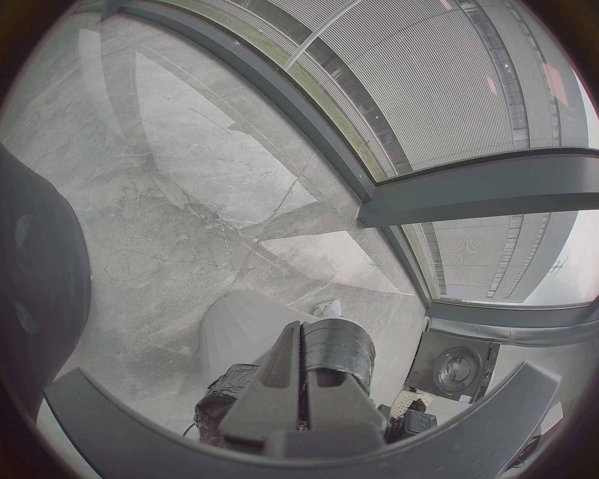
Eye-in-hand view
Pixel (321, 214) is more remote from the camera than pixel (241, 190) by 13.5 cm.
Depth comparison of pixel (402, 371) and pixel (347, 121): the farther is pixel (402, 371).
From the lens, pixel (417, 136) is about 34.8 cm away.
Looking through the camera, pixel (319, 330) is about 7.4 cm away.
Measured from the camera, pixel (183, 209) is 26.3 cm away.
